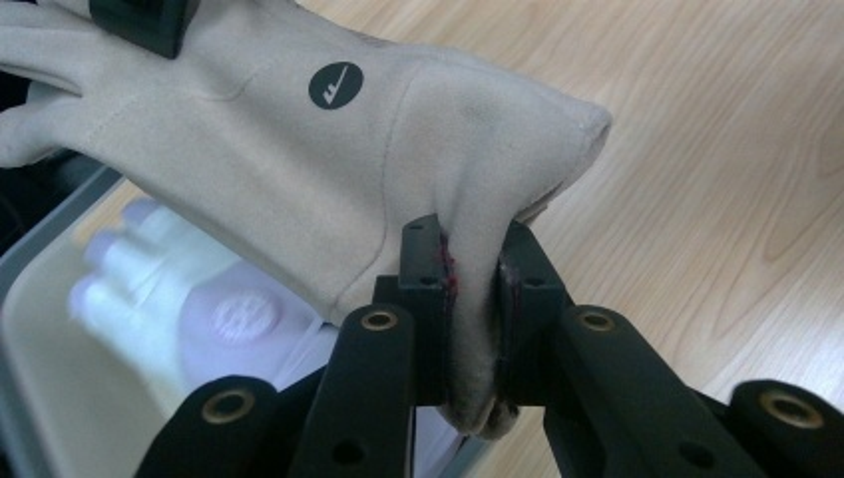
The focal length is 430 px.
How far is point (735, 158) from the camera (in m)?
0.242
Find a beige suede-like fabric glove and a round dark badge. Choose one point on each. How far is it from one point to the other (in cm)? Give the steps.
Beige suede-like fabric glove: at (311, 134), depth ≈ 12.1 cm
Round dark badge: at (339, 80), depth ≈ 12.3 cm
Offset in the image plane ≈ 1.8 cm
Depth offset = 12.3 − 12.1 = 0.2 cm
Straight-line distance = √(offset in the image plane² + depth offset²) = √(1.8² + 0.2²) = 1.8 cm
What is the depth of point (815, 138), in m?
0.235
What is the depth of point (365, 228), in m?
0.121
